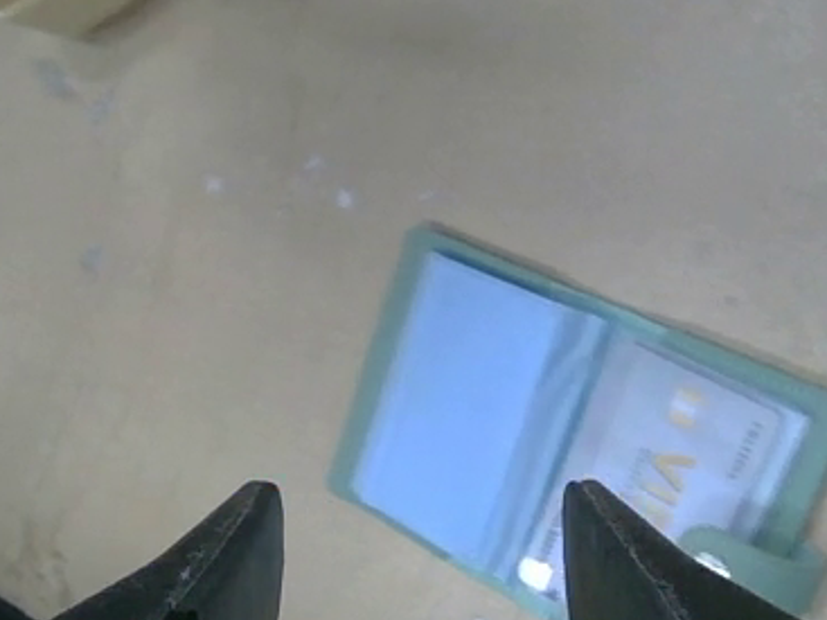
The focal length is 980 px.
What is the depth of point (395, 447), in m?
0.349
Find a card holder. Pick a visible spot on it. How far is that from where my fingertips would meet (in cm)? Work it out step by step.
Where the fingertips would meet: at (419, 499), depth ~ 15.0 cm
Card holder: at (535, 388), depth ~ 31.6 cm
Forward = object depth - fingertip depth = 31.6 - 15.0 = 16.6 cm
Right of the fingertips ~ 3.5 cm
Down from the fingertips ~ -1.9 cm
Straight-line distance = sqrt(forward**2 + right**2 + down**2) = sqrt(16.6**2 + 3.5**2 + (-1.9)**2) = 17.1 cm
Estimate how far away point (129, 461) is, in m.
0.439
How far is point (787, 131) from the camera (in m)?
0.280
